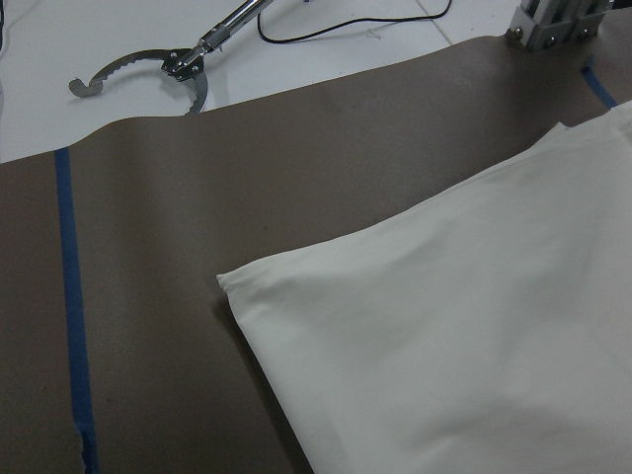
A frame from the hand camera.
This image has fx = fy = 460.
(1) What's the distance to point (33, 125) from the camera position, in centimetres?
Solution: around 49.3 centimetres
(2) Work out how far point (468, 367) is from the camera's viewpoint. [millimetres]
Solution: around 246 millimetres
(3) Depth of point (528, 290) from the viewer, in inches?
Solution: around 10.6 inches
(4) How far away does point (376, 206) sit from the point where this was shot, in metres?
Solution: around 0.303 metres
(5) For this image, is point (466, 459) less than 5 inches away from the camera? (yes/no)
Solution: no
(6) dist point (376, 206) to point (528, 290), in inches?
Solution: around 4.1 inches
